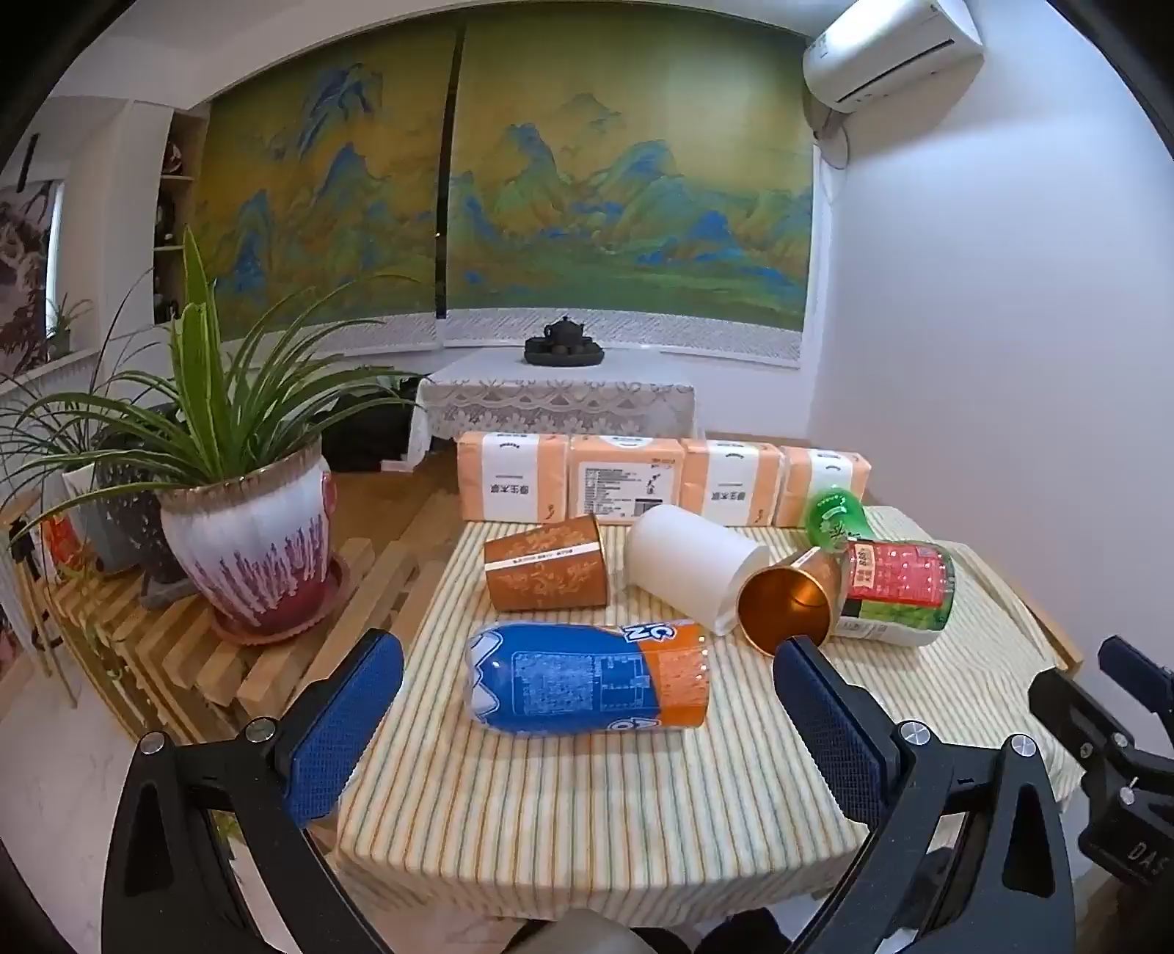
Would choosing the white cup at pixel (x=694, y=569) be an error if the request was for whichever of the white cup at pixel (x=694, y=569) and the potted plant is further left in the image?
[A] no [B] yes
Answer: B
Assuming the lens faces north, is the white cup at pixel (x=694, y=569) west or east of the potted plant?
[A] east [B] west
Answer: A
